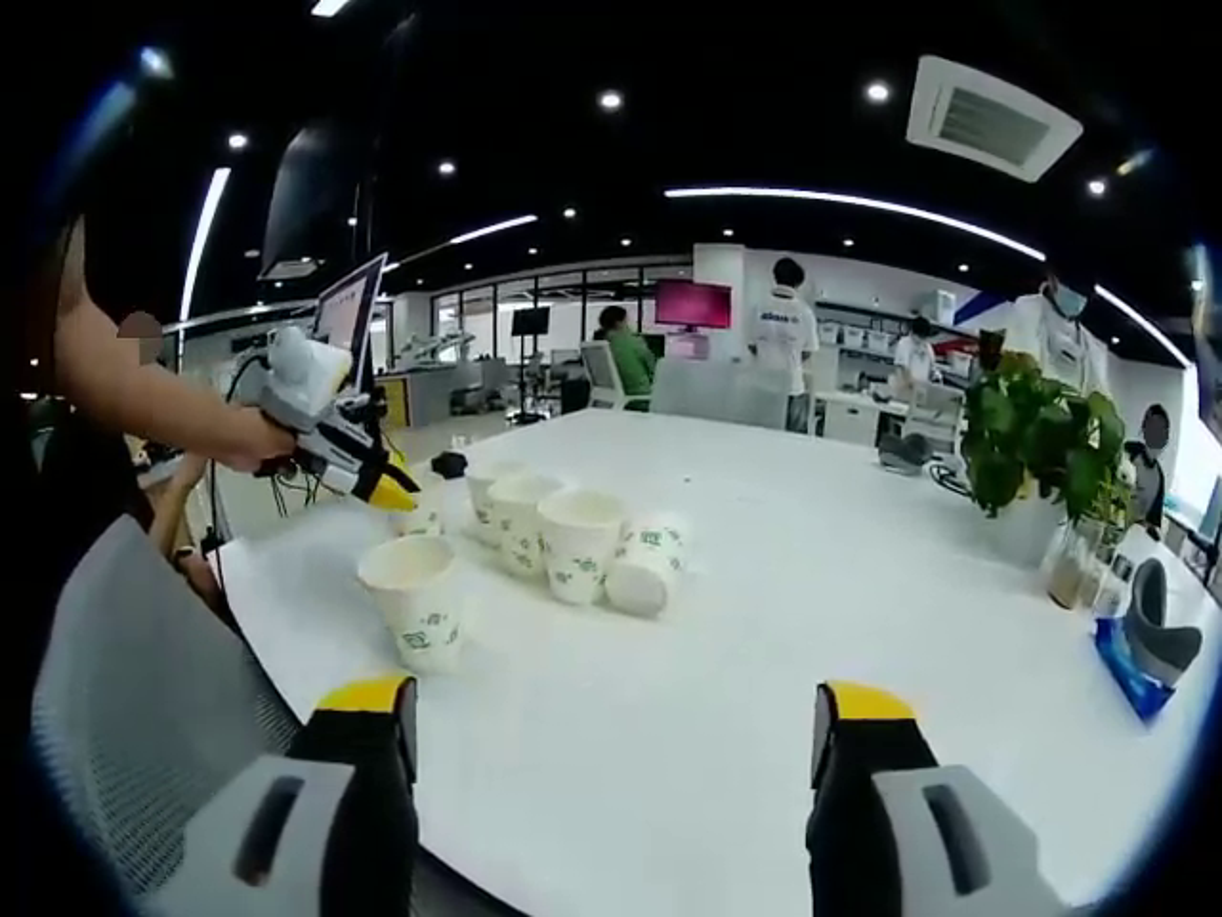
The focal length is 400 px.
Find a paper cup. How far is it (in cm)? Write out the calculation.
Position in the image: (524, 558)
Edge pixels: (508, 568), (528, 475)
Apparent span = sqrt((528 - 508)^2 + (568 - 475)^2) = 95 px
True span ≈ 9.7 cm
Depth = focal length * true span / apparent span = 400 * 9.7 / 95 = 40.8 cm
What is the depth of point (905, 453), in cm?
74.7
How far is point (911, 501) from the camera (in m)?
0.600
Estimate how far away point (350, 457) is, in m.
0.315
